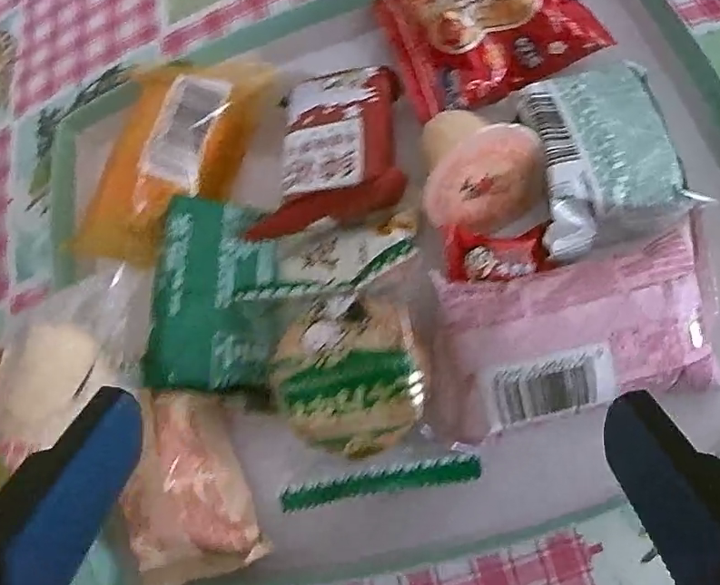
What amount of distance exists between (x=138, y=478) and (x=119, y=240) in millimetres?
93

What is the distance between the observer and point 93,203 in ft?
0.687

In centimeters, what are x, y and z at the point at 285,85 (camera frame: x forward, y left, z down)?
(24.9, 3.6, -9.7)

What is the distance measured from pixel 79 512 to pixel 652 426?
9.6cm

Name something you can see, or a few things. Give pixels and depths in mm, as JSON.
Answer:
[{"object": "round biscuit pack", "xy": [348, 386], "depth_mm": 168}, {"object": "pink pack", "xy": [576, 332], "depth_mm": 157}, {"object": "orange pack", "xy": [167, 151], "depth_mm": 207}, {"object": "red pack", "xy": [485, 24], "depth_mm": 198}, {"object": "silver-green pack", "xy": [615, 144], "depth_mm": 174}, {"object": "green pack", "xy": [204, 297], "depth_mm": 186}]

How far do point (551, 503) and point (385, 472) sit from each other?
62mm

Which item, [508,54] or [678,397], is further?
[508,54]

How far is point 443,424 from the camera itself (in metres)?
0.169

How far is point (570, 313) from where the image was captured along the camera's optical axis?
15.8cm

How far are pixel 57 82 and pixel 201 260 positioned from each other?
213mm

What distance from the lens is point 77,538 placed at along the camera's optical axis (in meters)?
0.078

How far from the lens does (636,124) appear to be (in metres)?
0.175

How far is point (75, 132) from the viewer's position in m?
0.254

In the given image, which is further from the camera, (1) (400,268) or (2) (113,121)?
(2) (113,121)

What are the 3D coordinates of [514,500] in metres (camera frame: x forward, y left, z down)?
(0.184, -0.054, 0.075)

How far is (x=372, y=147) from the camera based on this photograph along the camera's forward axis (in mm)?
190

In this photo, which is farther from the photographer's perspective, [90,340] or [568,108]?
[568,108]

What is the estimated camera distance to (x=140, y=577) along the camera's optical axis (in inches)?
7.59
